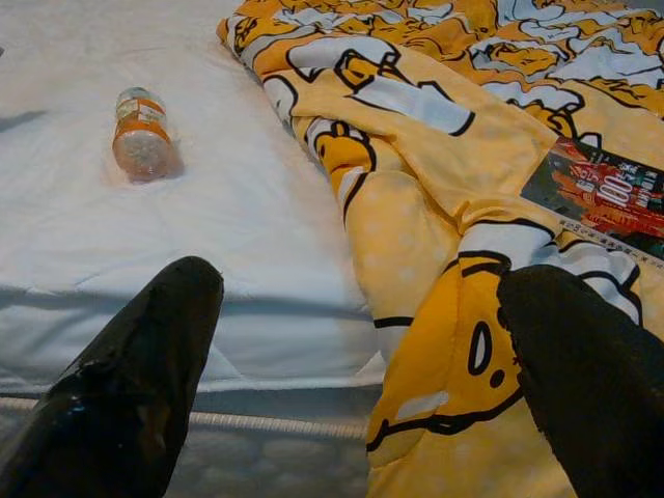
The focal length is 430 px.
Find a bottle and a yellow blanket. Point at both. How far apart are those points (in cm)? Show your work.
Bottle: pixel (143, 150), depth ~ 42.2 cm
Yellow blanket: pixel (430, 106), depth ~ 42.8 cm
Gap in the image plane ~ 29.0 cm
Depth gap = 42.8 - 42.2 = 0.6 cm
Total distance = sqrt(gap in the image plane**2 + depth gap**2) = sqrt(29.0**2 + 0.6**2) = 29.0 cm
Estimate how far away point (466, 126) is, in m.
0.42
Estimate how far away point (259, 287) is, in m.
0.33
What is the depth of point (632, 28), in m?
0.77
